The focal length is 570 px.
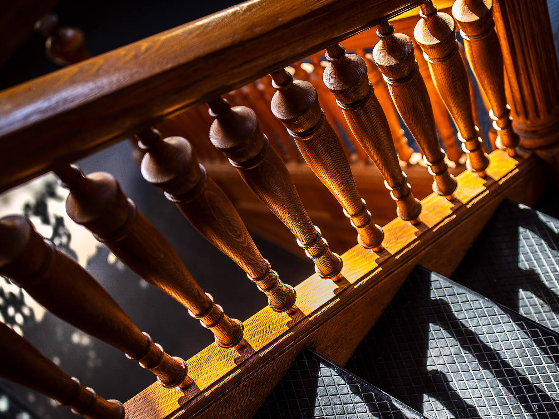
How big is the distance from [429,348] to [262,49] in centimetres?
79

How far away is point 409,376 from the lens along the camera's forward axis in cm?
128

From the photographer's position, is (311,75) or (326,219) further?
(326,219)

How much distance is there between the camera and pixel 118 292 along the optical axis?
14.5 feet

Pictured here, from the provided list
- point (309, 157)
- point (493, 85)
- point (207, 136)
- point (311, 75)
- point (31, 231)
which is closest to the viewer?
point (31, 231)

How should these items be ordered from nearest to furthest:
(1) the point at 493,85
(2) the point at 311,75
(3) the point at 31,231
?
(3) the point at 31,231 < (1) the point at 493,85 < (2) the point at 311,75

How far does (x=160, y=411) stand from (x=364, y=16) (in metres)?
0.87

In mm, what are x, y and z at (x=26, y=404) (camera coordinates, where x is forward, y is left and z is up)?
(3792, 1678, -1296)

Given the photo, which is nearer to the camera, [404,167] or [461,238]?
[461,238]

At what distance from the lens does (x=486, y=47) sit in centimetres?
140

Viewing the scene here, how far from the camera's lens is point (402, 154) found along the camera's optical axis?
3.02 m

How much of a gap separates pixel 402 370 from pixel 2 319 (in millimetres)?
3931

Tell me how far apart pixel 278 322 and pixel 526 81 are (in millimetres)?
944

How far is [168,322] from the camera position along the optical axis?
13.5 ft

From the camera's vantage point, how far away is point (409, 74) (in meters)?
1.19

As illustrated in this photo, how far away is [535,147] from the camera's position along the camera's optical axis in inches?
64.5

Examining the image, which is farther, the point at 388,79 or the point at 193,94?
the point at 388,79

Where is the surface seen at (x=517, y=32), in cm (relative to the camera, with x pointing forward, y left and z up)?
(143, -61, 45)

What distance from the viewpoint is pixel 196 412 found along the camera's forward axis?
117 cm

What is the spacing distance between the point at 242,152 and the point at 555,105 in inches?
42.7

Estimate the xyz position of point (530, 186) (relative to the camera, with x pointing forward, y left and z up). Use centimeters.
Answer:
(167, -75, 7)

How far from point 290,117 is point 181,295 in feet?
1.27

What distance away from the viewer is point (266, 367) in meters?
1.24
